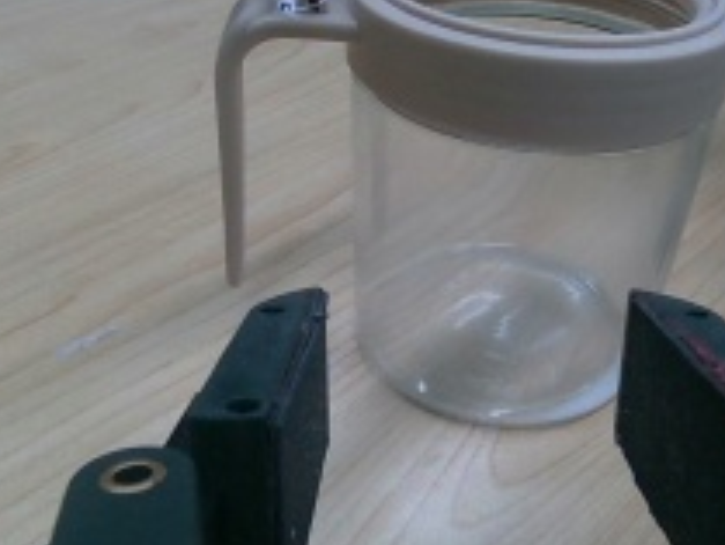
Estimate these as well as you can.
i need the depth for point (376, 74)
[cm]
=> Somewhere near 14.5cm.
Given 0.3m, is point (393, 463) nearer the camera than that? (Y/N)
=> Y
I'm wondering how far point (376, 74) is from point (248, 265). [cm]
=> Looks like 10.2cm.
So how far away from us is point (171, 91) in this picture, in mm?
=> Looks like 331mm.
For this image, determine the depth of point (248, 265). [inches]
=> Its depth is about 9.1in.
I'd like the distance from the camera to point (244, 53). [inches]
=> I'd estimate 6.0in.
